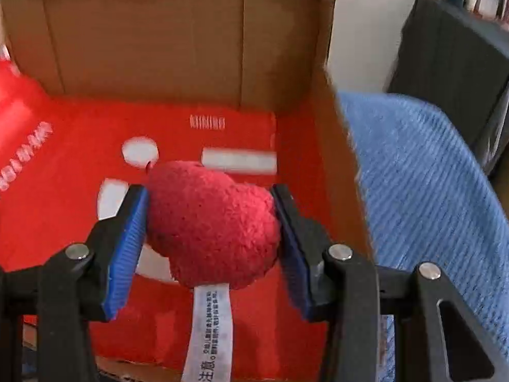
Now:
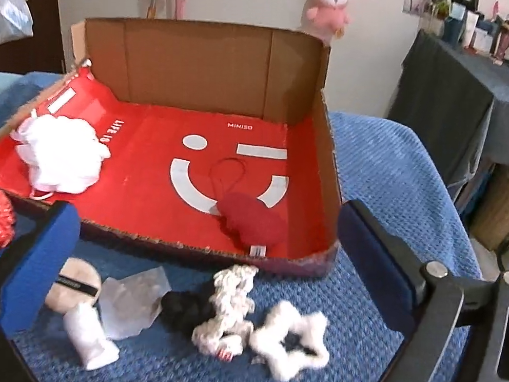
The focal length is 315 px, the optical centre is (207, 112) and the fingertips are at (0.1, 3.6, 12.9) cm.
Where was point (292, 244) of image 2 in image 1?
[285, 327]
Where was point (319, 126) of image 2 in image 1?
[324, 114]
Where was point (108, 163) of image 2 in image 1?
[17, 185]
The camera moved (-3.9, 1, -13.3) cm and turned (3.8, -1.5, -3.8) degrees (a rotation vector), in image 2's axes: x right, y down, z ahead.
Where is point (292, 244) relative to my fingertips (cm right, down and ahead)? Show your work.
In image 1: (285, 327)
Lens distortion: too large to triangulate
Estimated depth ≈ 25.9 cm
Right of the camera ≈ 7.7 cm
Down from the camera ≈ 11.9 cm
Offset = (right, down, depth) − fingertips = (7.7, 11.9, 25.9) − (0.1, 3.6, 12.9) = (7.6, 8.3, 13.0) cm
If I closed now, would that point be between the fingertips? no
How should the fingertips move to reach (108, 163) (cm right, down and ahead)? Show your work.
In image 1: (17, 185)
Lens distortion: too large to triangulate
Estimated depth ≈ 35.9 cm
Right of the camera ≈ -11.8 cm
Down from the camera ≈ 6.0 cm
Offset = (right, down, depth) − fingertips = (-11.8, 6.0, 35.9) − (0.1, 3.6, 12.9) = (-11.9, 2.4, 23.0) cm
If I closed now, would that point be between the fingertips? no
